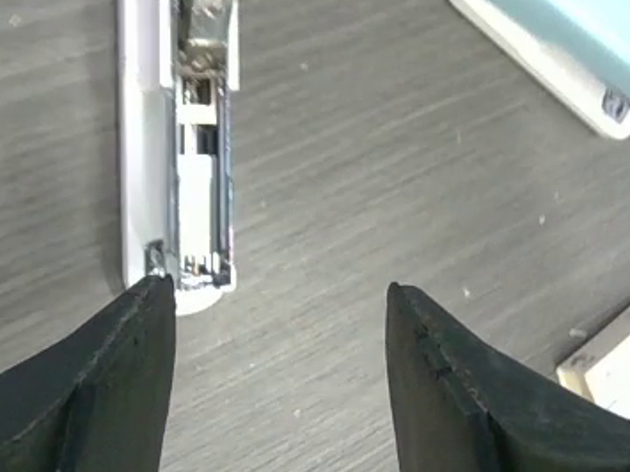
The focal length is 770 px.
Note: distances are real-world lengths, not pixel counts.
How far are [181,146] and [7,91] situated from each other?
0.05m

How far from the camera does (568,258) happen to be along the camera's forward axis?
1.002 ft

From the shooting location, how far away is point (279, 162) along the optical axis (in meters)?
0.24

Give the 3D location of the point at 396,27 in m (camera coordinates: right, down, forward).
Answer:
(0.027, -0.071, 0.258)

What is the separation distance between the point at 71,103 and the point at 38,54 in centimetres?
1.6

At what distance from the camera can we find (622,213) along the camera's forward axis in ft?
1.05

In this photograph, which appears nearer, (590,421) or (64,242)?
(590,421)

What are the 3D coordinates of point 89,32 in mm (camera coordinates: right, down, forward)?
(-62, -56, 208)

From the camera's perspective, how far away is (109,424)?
0.320 feet

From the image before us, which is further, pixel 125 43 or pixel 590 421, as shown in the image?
pixel 125 43

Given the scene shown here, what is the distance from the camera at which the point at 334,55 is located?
9.72 inches

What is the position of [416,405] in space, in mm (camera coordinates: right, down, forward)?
(15, 25, 116)

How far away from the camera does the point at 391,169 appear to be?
0.855 ft

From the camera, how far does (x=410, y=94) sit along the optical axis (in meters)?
0.26

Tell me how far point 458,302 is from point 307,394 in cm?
6.7

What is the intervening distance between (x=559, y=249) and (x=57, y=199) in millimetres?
192

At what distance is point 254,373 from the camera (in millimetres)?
241

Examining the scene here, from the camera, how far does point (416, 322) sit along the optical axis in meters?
0.12

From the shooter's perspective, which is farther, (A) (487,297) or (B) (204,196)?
(A) (487,297)

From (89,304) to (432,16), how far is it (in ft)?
0.49

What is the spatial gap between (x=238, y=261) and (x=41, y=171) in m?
0.06

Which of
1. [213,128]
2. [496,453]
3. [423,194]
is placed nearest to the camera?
[496,453]

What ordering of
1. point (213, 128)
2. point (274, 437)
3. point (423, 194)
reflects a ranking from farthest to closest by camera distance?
1. point (423, 194)
2. point (274, 437)
3. point (213, 128)
